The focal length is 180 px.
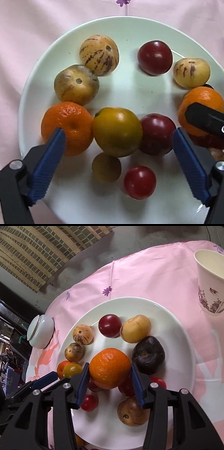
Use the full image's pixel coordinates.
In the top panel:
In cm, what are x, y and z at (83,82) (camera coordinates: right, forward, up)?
(-2.6, 15.9, 2.6)

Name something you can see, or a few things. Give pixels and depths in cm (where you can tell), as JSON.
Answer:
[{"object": "dark red plum", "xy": [157, 134], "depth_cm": 15.3}, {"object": "red cherry-sized fruit", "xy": [140, 182], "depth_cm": 14.7}, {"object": "small brown fruit", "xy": [106, 167], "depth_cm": 14.8}, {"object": "small orange", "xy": [65, 127]}, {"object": "white plate", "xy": [36, 83], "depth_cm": 15.3}, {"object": "yellowish fruit", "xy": [191, 72], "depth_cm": 18.4}]

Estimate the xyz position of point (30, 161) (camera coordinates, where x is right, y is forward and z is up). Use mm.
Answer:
(-42, 85, -27)

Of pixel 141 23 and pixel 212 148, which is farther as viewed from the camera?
pixel 141 23

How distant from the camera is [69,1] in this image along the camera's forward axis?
21.8 cm

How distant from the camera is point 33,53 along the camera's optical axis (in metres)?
0.190

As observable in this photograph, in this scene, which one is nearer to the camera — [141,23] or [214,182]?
[214,182]

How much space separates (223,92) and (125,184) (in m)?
0.178

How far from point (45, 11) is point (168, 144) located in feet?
0.718

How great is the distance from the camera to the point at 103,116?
0.143 m

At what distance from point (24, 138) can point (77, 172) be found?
0.189 ft

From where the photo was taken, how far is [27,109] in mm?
143

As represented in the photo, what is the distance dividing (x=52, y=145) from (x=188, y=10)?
32.1 cm

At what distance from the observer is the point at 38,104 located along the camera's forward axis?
0.154 meters

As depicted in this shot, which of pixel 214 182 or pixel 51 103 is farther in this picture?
pixel 51 103

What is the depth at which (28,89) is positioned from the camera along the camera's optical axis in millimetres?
146

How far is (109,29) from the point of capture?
19.8 cm

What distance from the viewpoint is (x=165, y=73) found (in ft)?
0.722
